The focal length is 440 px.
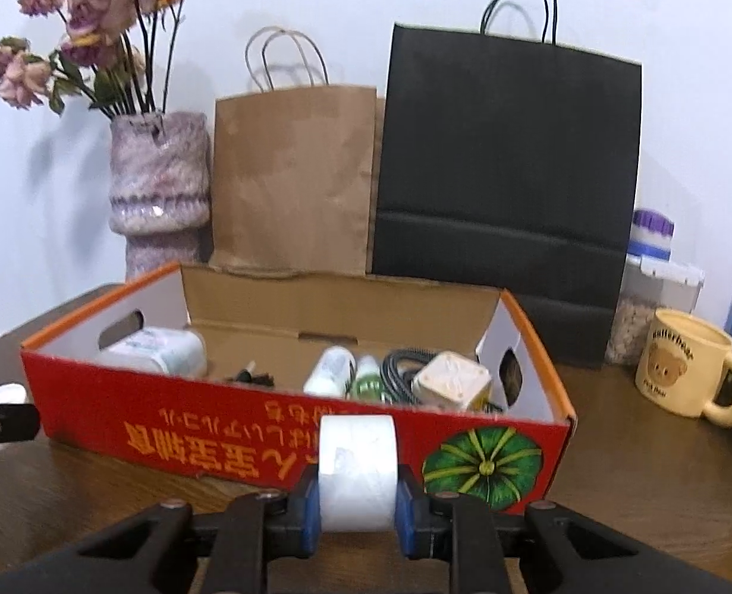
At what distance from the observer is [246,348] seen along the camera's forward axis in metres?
0.41

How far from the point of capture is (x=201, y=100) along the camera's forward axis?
21.45 inches

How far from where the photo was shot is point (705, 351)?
1.031ft

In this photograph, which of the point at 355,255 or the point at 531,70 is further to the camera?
the point at 355,255

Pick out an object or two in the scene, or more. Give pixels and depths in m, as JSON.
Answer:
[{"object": "box", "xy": [214, 423], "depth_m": 0.210}, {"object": "beige cube", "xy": [452, 384], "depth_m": 0.284}, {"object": "yellow bear mug", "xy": [684, 363], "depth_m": 0.326}, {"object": "white tape roll", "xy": [357, 470], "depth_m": 0.122}]

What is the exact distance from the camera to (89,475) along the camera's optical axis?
0.22 metres

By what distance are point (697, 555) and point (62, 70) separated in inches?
31.86

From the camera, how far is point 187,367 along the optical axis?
307 mm

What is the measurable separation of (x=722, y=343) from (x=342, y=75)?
52.7 centimetres

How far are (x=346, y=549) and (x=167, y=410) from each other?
118 millimetres

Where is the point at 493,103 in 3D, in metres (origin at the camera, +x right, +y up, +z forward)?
(0.121, 0.192, 0.387)

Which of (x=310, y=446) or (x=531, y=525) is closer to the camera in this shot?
(x=531, y=525)

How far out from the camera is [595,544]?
6.8 cm

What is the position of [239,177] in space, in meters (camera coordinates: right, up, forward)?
(-0.152, 0.150, 0.511)

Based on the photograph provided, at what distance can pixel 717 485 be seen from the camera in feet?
0.77

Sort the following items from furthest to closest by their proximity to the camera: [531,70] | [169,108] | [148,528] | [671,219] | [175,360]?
1. [169,108]
2. [671,219]
3. [531,70]
4. [175,360]
5. [148,528]

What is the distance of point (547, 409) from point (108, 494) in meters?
0.25

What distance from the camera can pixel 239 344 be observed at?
415 millimetres
